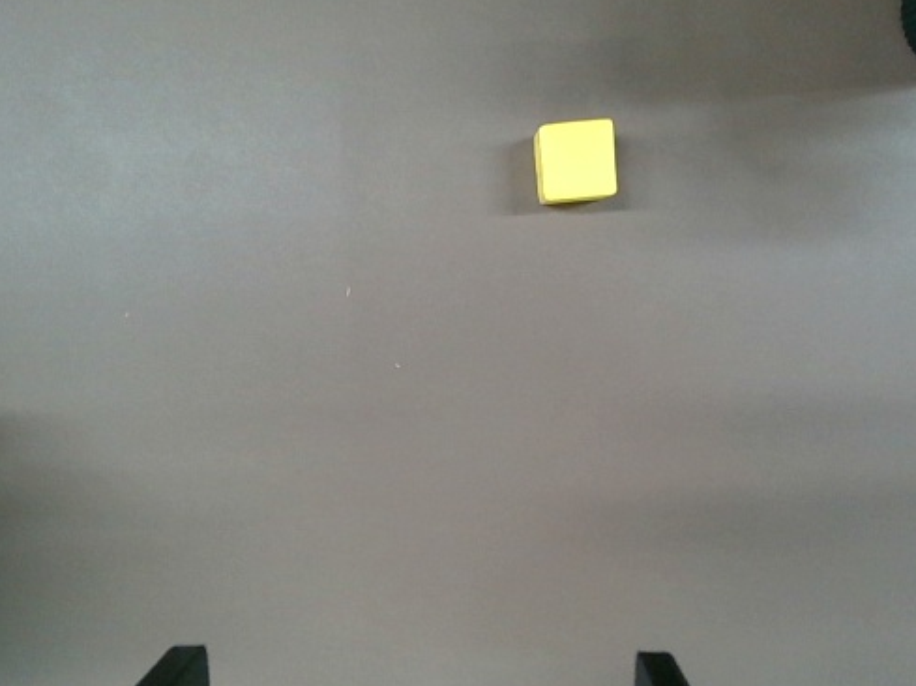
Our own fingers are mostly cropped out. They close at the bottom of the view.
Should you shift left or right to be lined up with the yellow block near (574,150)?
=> The yellow block near (574,150)? right.
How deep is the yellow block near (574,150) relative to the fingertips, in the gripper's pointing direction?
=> Roughly 13.4 inches ahead of the tips.
